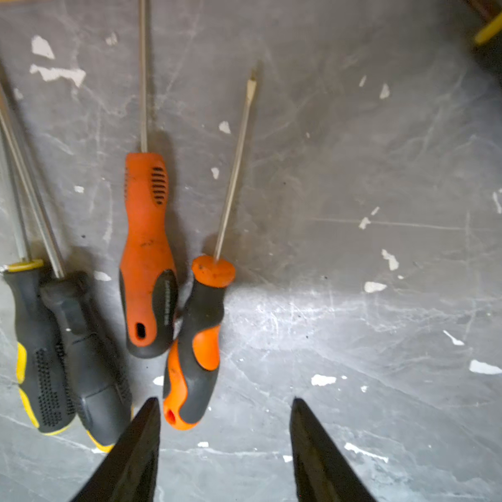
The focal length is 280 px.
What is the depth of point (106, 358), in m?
0.14
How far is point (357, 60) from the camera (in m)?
0.11
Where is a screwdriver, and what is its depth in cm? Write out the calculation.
Position in the image: (193, 358)
Opposite edges: (179, 429), (250, 74)
Span in pixels = sqrt((250 - 179)^2 + (429 - 74)^2) = 362 px
Physical span ≈ 15.9 cm
Distance from the camera = focal length * physical span / span in pixels = 280 * 15.9 / 362 = 12.3 cm
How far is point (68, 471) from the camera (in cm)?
19.0
